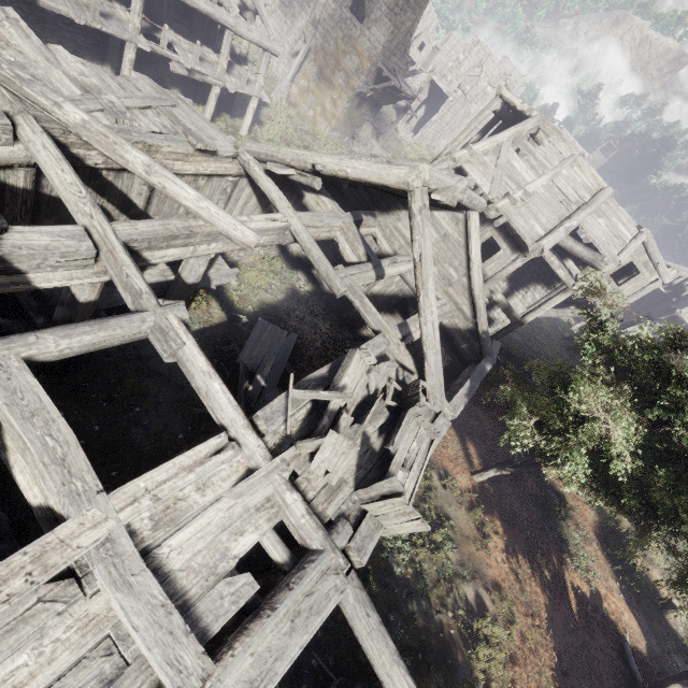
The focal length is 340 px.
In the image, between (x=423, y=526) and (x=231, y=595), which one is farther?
(x=423, y=526)

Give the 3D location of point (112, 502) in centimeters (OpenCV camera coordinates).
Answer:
(-265, 181, 393)

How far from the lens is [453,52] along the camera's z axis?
75000 millimetres

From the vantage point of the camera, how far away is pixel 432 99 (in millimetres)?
43062

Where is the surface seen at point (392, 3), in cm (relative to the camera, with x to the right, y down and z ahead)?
(324, -2253, 2278)

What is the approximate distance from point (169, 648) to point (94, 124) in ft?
26.2

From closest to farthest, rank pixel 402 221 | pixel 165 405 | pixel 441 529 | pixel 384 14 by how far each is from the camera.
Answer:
pixel 165 405
pixel 441 529
pixel 402 221
pixel 384 14

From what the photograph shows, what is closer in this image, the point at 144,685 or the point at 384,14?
the point at 144,685

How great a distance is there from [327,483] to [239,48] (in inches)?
1000

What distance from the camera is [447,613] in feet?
27.0

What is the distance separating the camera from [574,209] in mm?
14391

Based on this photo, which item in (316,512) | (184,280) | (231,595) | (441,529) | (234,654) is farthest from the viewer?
(441,529)

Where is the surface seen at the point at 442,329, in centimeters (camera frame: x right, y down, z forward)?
(362, -53, 1266)

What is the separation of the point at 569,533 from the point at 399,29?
102 feet

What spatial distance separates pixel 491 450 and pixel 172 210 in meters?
14.4

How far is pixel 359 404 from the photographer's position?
714 centimetres

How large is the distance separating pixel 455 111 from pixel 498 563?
48.5 meters

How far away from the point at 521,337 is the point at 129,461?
24918 millimetres

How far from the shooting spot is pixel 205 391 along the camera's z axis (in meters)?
5.29

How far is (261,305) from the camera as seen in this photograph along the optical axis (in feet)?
44.5

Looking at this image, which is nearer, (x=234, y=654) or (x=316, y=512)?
(x=234, y=654)

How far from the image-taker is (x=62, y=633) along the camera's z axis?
332 centimetres

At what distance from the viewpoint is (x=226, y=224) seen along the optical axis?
7082 mm
